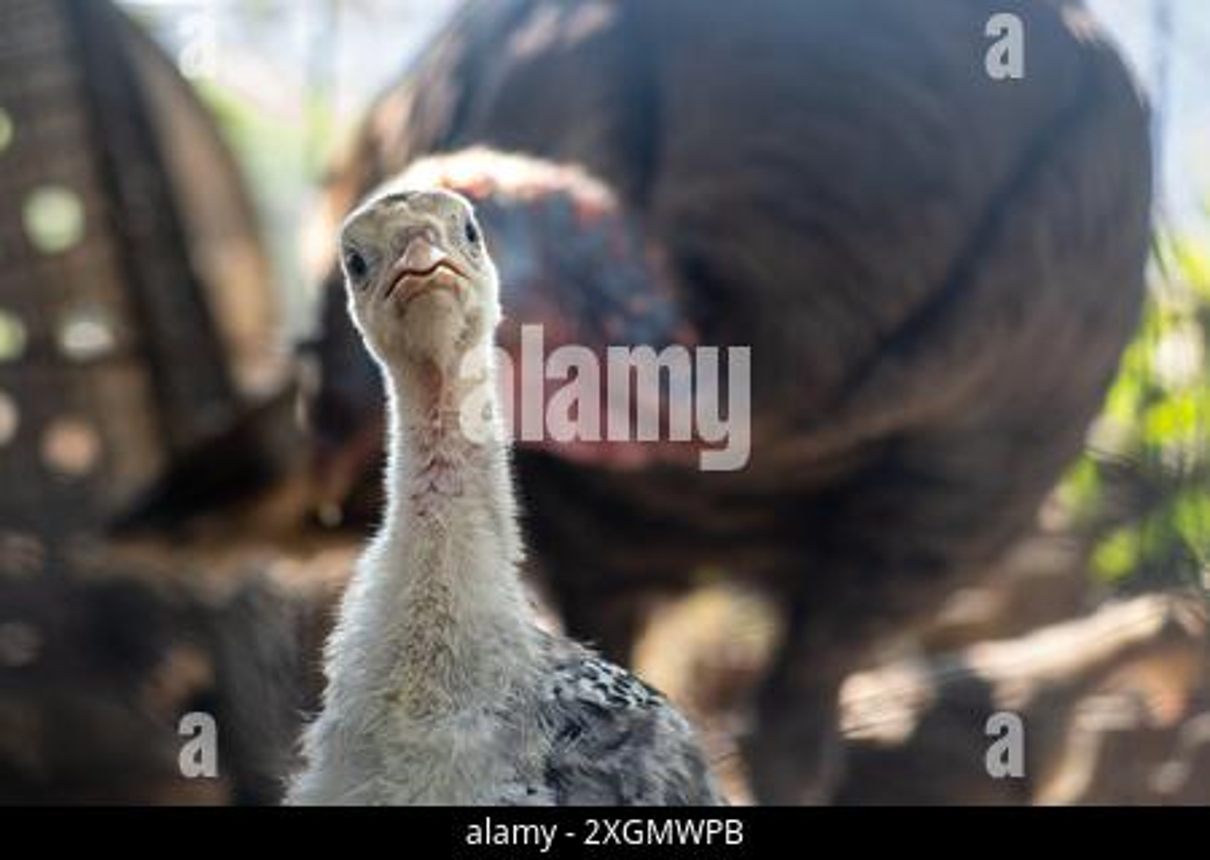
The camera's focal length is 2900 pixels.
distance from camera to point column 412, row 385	70 cm
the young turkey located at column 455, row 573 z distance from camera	71 cm
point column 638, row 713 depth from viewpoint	71 cm
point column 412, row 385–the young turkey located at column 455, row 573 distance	5 cm
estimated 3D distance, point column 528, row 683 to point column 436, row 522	5 cm
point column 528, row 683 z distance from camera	70 cm
